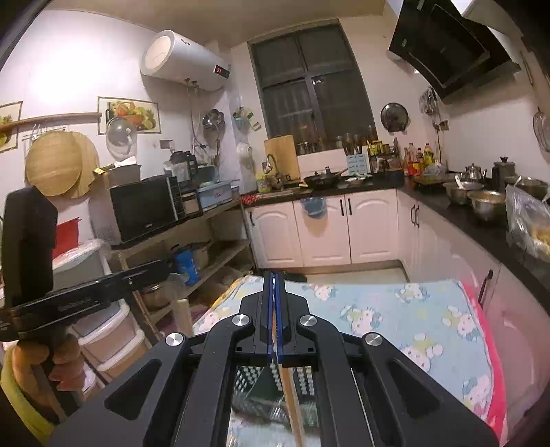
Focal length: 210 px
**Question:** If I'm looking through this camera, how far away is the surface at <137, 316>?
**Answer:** roughly 32.4 inches

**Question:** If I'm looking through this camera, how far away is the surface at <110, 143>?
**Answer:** roughly 38.0 inches

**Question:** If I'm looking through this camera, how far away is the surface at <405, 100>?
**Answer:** roughly 58.7 inches

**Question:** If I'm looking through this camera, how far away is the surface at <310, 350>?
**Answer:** roughly 2.7 inches

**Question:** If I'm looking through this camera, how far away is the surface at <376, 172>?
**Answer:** roughly 68.9 inches

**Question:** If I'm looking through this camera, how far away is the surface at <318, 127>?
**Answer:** roughly 79.5 inches

